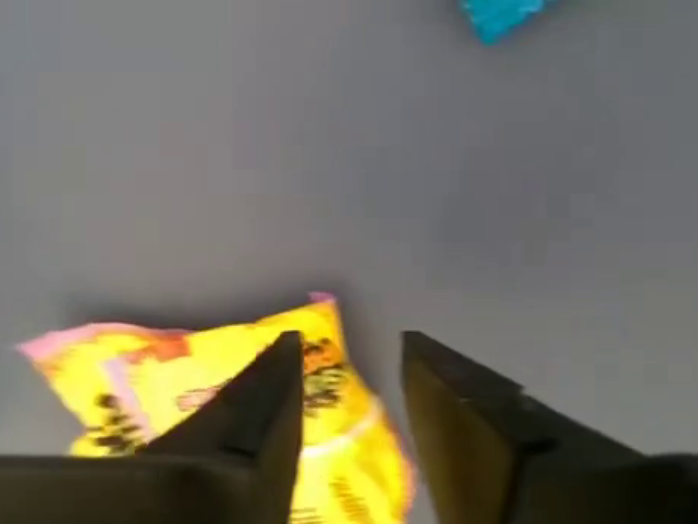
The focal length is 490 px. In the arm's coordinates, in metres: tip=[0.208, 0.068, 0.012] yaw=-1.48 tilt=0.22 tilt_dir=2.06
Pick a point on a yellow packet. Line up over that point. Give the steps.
Yellow packet: at (183, 376)
Spot straight below the gripper: (363, 318)
Gap right in the picture ≈ -0.046 m
Gap up in the picture ≈ -0.015 m
Picture right, in the arm's axes = (cos(yaw), sin(yaw)) = (cos(-1.48), sin(-1.48)) = (0.091, -0.996)
Picture up, in the arm's axes = (-sin(yaw), cos(yaw)) = (0.996, 0.091)
Move = gap right × picture right + gap up × picture up = -0.046 × (0.091, -0.996) + (-0.015) × (0.996, 0.091) = (-0.019, 0.044) m
Goal = tip + move = (0.208, 0.068) + (-0.019, 0.044) = (0.189, 0.112) m
Distance to move = √((-0.019)² + 0.044²) = 0.048 m
Lined up to begin with (within 0.02 m)? 0.048 ≥ 0.02, so no
